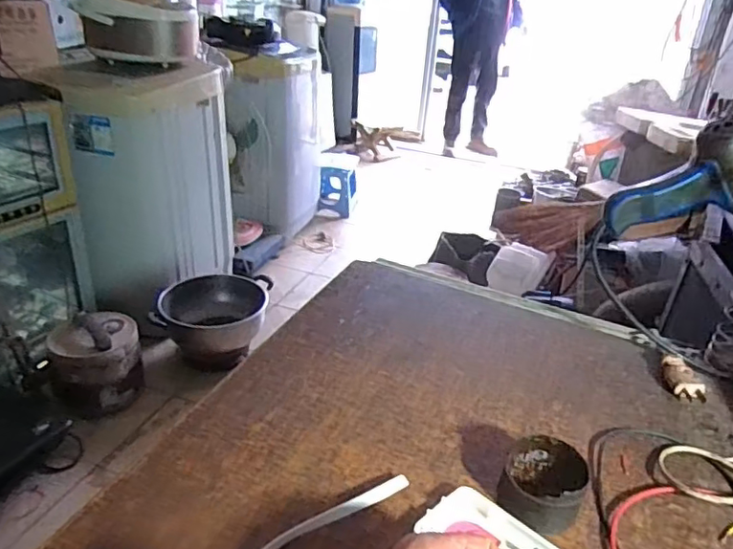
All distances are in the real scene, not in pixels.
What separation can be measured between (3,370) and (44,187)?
462 mm

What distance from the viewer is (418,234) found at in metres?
2.688

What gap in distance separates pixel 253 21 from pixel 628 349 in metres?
2.087

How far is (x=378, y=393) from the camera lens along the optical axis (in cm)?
51.7

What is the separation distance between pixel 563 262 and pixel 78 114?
160.6 cm

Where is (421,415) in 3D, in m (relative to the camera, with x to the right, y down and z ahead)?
(0.048, 0.123, 0.498)

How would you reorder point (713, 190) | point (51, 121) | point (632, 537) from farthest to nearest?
point (51, 121) → point (713, 190) → point (632, 537)

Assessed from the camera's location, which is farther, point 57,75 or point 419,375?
point 57,75

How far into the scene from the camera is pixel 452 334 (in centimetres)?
61.5

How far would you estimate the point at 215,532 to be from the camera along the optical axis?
1.252 ft

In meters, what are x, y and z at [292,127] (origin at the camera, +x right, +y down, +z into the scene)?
(-0.310, -0.615, 2.401)

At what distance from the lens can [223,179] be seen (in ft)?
6.314

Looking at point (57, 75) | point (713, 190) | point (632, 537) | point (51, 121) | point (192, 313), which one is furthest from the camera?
point (192, 313)

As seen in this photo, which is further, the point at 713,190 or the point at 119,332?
the point at 119,332

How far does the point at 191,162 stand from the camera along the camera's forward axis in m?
1.726

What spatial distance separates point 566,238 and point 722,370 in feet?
4.993

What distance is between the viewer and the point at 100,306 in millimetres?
1669

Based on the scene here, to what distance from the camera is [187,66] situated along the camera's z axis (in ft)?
5.885

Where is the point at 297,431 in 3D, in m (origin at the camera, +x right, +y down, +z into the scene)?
(-0.056, 0.128, 0.466)

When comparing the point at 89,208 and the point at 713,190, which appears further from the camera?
the point at 89,208

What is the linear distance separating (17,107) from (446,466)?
1.325 meters

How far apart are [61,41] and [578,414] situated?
1.950 m

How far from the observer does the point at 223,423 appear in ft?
1.522
